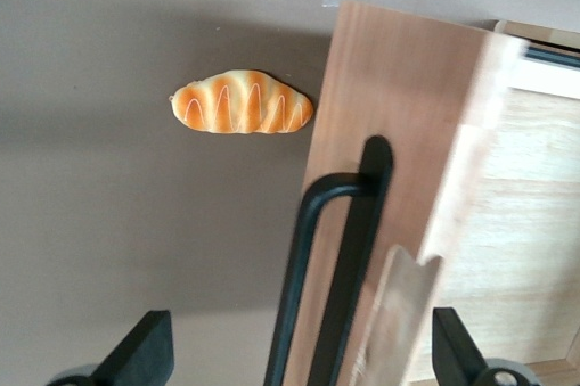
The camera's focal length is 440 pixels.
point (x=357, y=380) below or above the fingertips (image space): below
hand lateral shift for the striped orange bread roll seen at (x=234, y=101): 8 centimetres left
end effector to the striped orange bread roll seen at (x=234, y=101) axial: 26 centimetres
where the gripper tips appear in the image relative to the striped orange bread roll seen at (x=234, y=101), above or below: below
